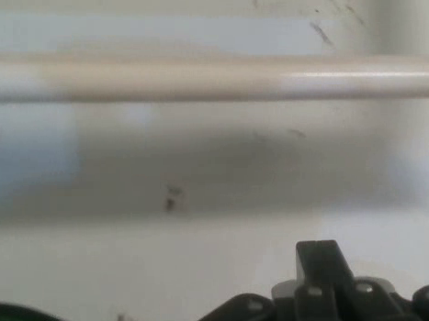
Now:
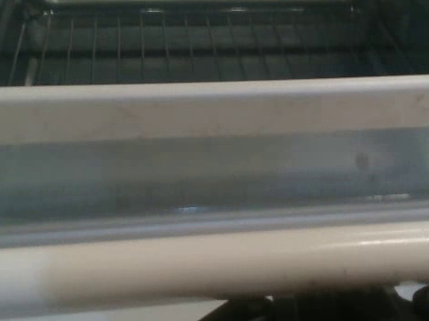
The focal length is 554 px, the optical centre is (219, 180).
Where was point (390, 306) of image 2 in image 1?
on the gripper
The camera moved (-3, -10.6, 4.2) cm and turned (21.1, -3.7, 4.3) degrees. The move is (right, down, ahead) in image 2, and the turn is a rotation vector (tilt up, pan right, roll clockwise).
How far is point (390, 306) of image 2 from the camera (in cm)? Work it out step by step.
In image 1: it moves with the camera, so can't triangulate
Depth ~ 12.4 cm
